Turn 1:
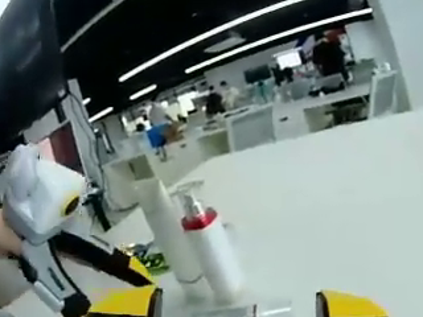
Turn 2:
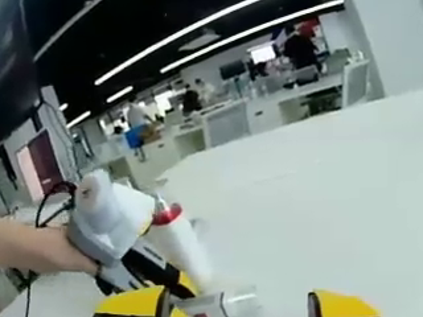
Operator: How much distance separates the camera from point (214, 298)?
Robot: ~0.30 metres
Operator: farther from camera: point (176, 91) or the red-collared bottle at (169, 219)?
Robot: Point (176, 91)
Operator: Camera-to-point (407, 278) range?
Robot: ~0.23 metres
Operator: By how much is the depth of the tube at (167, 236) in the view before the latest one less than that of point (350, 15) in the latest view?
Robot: 2.27 metres
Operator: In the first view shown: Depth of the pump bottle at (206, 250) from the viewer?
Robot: ~0.32 metres
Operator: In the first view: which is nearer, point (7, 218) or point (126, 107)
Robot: Point (7, 218)
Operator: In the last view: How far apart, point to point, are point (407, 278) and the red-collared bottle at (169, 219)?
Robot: ~0.29 metres
